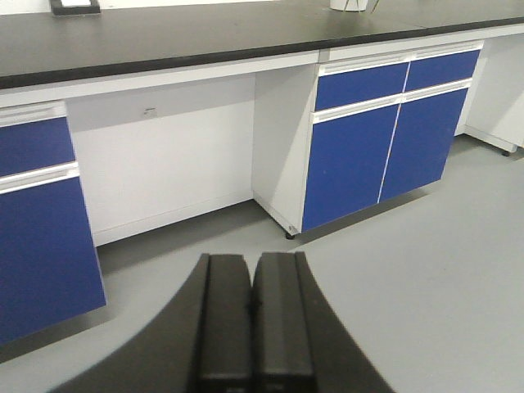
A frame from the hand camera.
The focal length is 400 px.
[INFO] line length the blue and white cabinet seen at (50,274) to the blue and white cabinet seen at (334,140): 0.904 m
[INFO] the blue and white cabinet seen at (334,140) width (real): 0.839 m
